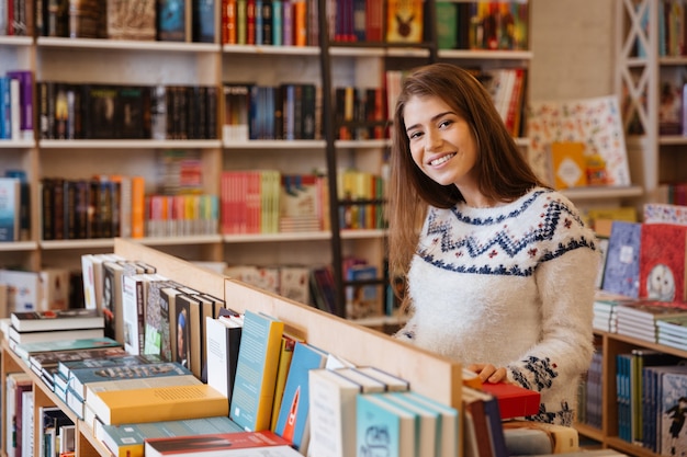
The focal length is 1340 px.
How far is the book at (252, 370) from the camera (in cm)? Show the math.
Edges: (265, 314), (247, 431)
Physical span ≈ 26.1 cm
Span in pixels = √((265 - 247)² + (431 - 314)²) = 118 px
Distance = focal length · physical span / span in pixels = 1340 · 26.1 / 118 = 296.4 cm
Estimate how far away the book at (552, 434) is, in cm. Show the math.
Edges: (505, 439), (578, 433)
Physical span ≈ 13.7 cm
Span in pixels = √((578 - 505)² + (439 - 433)²) = 73 px
Distance = focal length · physical span / span in pixels = 1340 · 13.7 / 73 = 251.5 cm
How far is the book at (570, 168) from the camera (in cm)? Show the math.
Edges: (567, 141), (567, 188)
Physical span ≈ 21.7 cm
Span in pixels = 188 - 141 = 47 px
Distance = focal length · physical span / span in pixels = 1340 · 21.7 / 47 = 618.7 cm
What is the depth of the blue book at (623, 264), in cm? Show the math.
Edges: (623, 221), (620, 295)
Physical span ≈ 28.0 cm
Span in pixels = √((623 - 620)² + (295 - 221)²) = 74 px
Distance = focal length · physical span / span in pixels = 1340 · 28.0 / 74 = 507.0 cm
